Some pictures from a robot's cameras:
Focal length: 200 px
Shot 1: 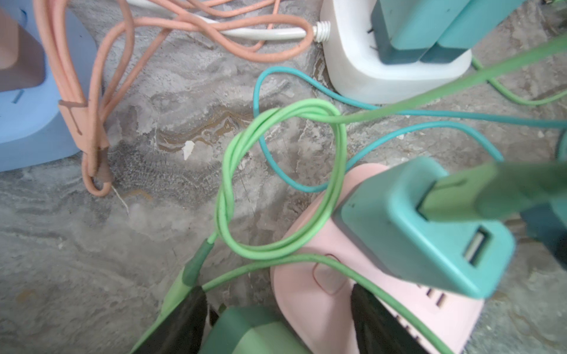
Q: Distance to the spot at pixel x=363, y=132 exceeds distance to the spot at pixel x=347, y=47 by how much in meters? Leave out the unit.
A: 0.022
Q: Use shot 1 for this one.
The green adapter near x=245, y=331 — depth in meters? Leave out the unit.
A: 0.077
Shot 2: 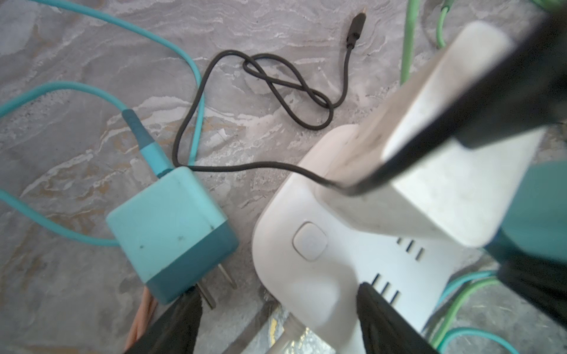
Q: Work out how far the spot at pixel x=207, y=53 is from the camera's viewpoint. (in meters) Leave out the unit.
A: 0.135
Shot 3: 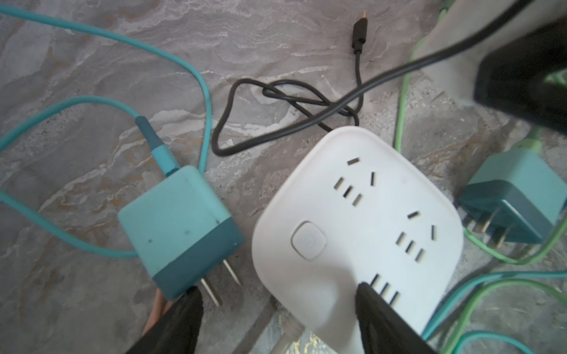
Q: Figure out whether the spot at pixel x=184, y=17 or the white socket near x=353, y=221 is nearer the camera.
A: white socket near x=353, y=221
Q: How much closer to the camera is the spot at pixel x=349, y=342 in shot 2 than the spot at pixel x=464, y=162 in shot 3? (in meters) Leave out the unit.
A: 0.056
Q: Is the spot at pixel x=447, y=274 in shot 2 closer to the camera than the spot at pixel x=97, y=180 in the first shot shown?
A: yes
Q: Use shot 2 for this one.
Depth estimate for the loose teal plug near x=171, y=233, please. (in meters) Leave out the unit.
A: 0.086
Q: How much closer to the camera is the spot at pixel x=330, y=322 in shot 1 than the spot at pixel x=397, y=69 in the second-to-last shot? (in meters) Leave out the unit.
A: 0.063
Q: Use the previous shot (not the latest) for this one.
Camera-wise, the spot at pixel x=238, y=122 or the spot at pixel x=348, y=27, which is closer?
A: spot at pixel x=238, y=122
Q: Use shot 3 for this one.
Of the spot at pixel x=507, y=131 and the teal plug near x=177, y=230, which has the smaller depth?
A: teal plug near x=177, y=230
